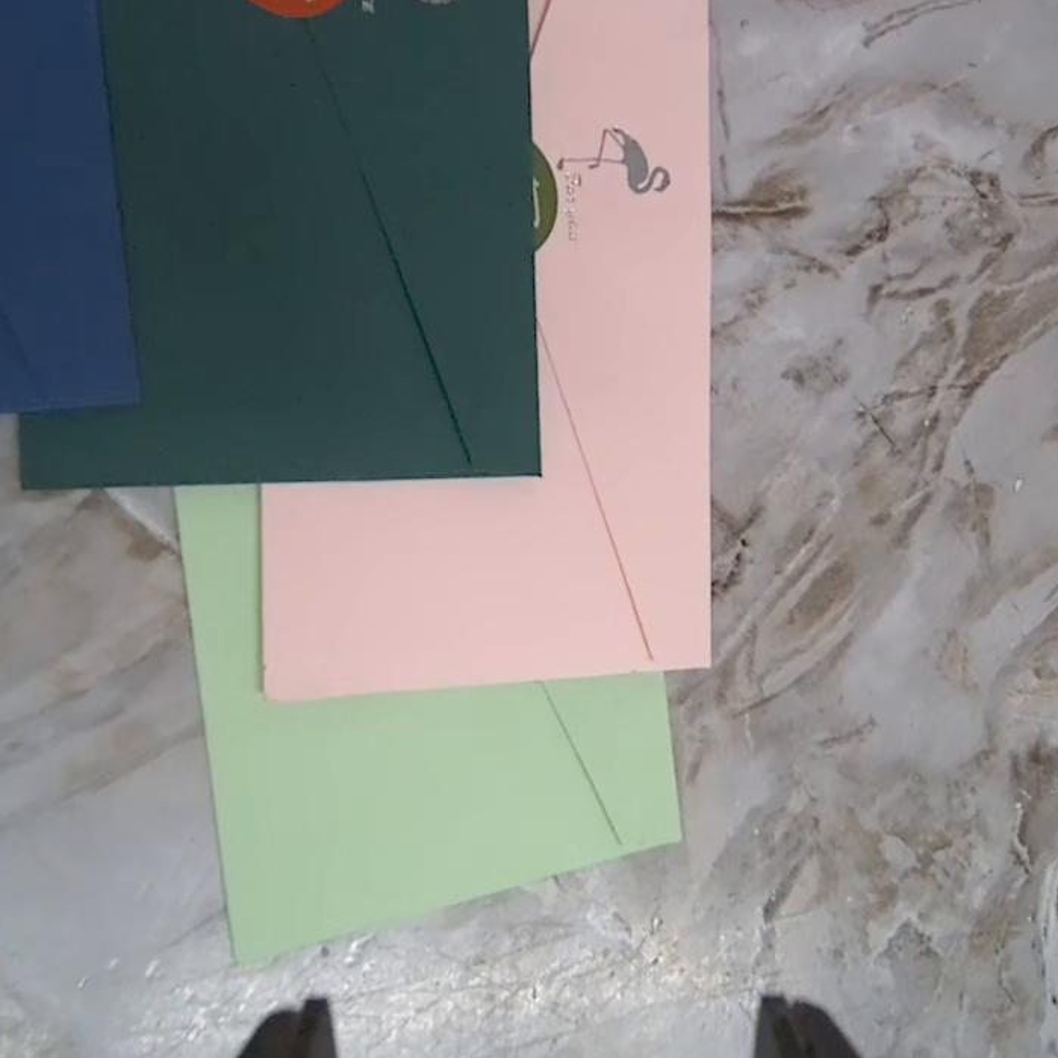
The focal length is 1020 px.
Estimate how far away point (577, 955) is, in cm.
25.0
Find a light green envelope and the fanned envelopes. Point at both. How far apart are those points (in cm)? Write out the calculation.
Light green envelope: at (441, 809), depth: about 23.8 cm
Fanned envelopes: at (295, 87), depth: about 22.2 cm
Difference across the image: about 15.5 cm
Depth difference = 23.8 - 22.2 = 1.6 cm
Total distance = sqrt(difference across the image^2 + depth difference^2) = sqrt(15.5^2 + 1.6^2) = 15.6 cm
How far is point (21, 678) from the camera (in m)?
0.208
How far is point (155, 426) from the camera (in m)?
0.214
